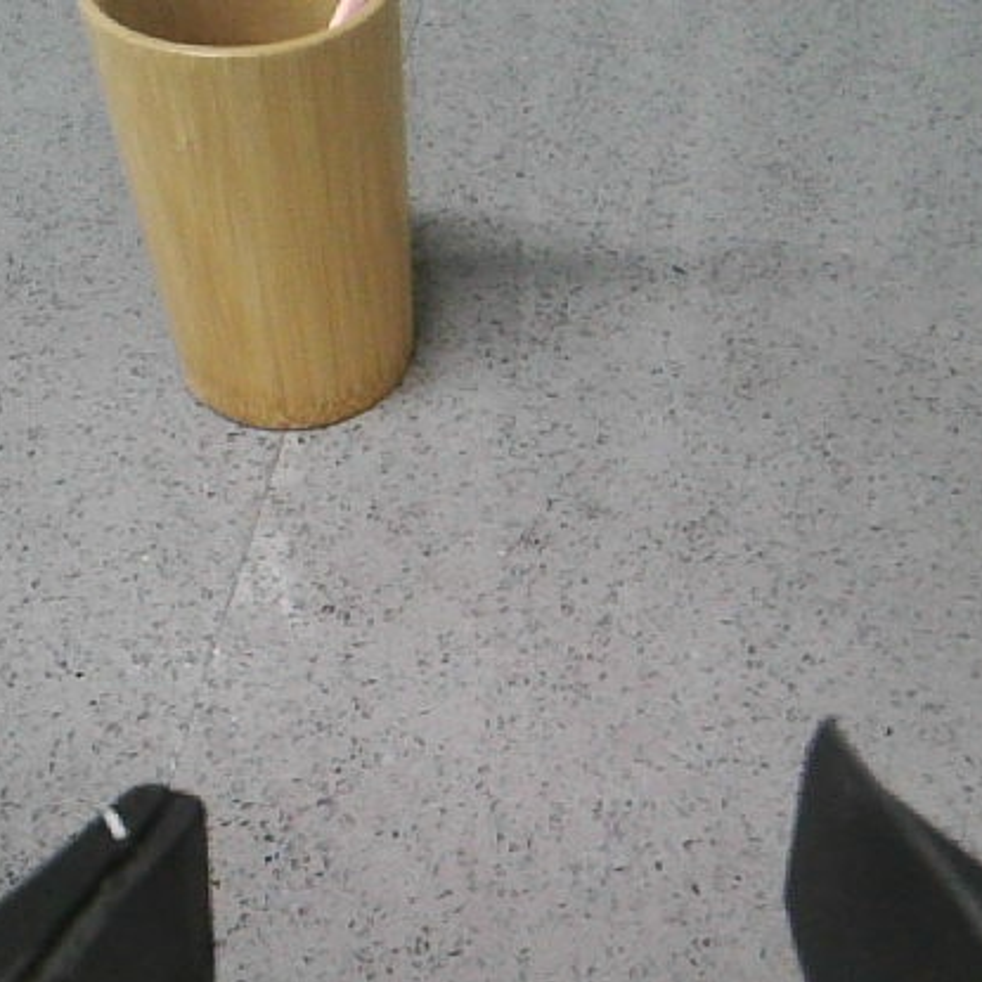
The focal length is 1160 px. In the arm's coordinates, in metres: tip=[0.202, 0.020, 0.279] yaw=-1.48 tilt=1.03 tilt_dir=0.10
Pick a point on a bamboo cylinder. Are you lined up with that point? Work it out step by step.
Bamboo cylinder: pixel (254, 112)
Where the gripper would land if it went straight down: below the image
Gap right in the image: about -0.056 m
Gap up in the image: about 0.210 m
Image right, in the arm's axes = (cos(yaw), sin(yaw)) = (cos(-1.48), sin(-1.48)) = (0.091, -0.996)
Image up, in the arm's axes = (-sin(yaw), cos(yaw)) = (0.996, 0.091)
Move = gap right * image right + gap up * image up = -0.056 * (0.091, -0.996) + 0.210 * (0.996, 0.091) = (0.204, 0.075) m
Goal = tip + move = (0.202, 0.020) + (0.204, 0.075) = (0.406, 0.095) m
Length of the move = sqrt(0.204^2 + 0.075^2) = 0.217 m
Lined up (within 0.02 m)? 0.217 >= 0.02, so no
